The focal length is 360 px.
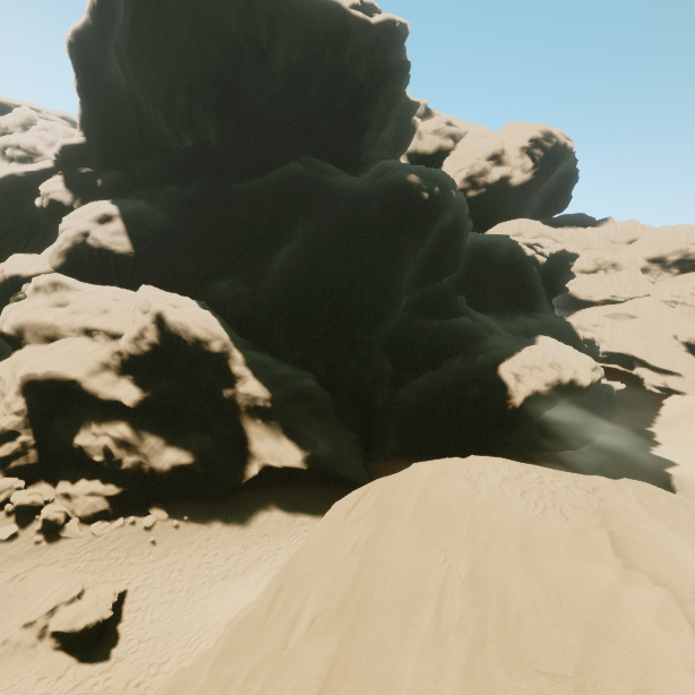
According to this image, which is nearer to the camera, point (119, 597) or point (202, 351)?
point (119, 597)

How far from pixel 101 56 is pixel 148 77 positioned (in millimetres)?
6013

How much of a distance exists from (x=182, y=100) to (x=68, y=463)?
38.7m

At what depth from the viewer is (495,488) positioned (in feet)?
28.9

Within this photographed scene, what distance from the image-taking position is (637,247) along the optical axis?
7256 cm

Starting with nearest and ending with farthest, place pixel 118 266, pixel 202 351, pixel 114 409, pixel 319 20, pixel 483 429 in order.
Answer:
pixel 114 409 → pixel 202 351 → pixel 483 429 → pixel 118 266 → pixel 319 20

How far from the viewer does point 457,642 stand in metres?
5.30

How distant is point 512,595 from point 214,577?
1709 centimetres

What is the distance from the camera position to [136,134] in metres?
41.9

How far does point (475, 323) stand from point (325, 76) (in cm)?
3336

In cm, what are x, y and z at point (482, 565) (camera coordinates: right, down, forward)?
(260, 420, 697)

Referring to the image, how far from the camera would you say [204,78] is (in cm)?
3798

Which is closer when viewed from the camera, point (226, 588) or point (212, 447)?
point (226, 588)

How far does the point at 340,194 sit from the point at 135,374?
24839mm

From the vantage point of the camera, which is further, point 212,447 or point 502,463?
point 212,447

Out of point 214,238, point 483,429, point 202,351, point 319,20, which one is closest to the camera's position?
point 202,351

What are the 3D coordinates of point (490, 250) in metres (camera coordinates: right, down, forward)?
(17.45, -11.76, 44.50)

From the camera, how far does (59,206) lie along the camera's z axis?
3765 centimetres

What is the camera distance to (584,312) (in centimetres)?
6744

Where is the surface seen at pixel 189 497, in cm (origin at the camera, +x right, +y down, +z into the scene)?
(-959, 913, 2179)

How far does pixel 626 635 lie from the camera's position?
15.2ft

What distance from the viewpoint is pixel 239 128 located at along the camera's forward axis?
39850mm

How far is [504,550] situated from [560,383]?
77.4 ft
